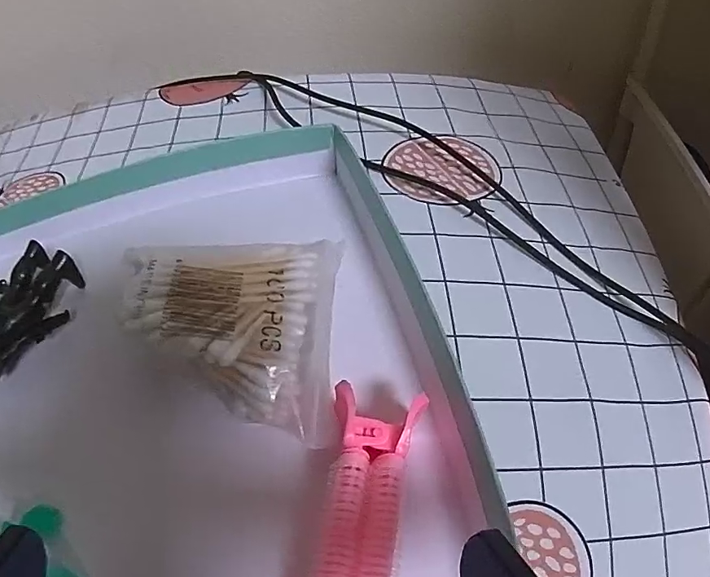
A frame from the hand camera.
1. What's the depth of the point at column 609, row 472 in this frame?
6.9 in
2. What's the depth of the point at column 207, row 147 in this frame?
9.4 in
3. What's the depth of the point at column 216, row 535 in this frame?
6.0 in
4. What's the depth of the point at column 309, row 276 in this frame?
7.6 in
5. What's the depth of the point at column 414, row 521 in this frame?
6.3 in
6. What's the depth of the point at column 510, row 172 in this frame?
11.0 in
